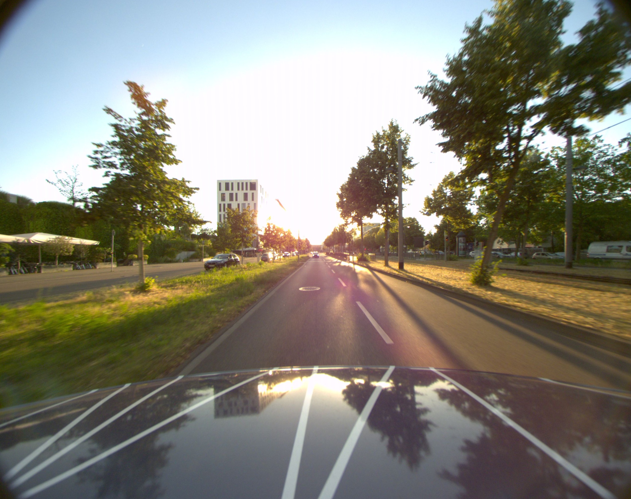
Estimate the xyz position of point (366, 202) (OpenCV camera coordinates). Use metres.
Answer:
(3.96, -3.65, 17.59)

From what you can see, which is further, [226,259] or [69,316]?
[226,259]

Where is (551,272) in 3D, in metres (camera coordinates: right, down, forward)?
(13.91, 1.37, 13.18)

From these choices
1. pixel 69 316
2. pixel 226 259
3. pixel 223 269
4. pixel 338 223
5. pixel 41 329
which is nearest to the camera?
pixel 41 329

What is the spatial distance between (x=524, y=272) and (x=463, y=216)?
510 inches

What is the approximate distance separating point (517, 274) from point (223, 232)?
4427 cm

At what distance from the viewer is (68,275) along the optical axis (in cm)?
1527

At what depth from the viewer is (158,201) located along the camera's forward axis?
692 centimetres

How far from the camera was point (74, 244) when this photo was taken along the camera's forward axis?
62.7ft

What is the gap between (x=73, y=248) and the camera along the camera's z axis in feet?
58.7

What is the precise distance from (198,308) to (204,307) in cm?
16

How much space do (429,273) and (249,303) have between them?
11576mm

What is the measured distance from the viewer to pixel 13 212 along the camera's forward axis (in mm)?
23200

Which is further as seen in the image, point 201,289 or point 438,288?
point 201,289

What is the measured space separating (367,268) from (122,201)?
53.3 feet

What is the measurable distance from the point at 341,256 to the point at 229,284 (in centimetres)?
3773

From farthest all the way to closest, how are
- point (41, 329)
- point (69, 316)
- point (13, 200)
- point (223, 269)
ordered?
point (13, 200) → point (223, 269) → point (69, 316) → point (41, 329)

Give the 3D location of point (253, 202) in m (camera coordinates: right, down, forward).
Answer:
(-20.17, -15.16, 74.22)

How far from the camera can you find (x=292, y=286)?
10.8 m

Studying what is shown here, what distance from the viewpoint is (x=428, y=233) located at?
191 feet

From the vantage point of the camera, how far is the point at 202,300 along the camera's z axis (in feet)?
23.8

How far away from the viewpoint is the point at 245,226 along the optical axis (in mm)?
17267

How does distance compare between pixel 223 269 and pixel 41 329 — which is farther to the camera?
pixel 223 269
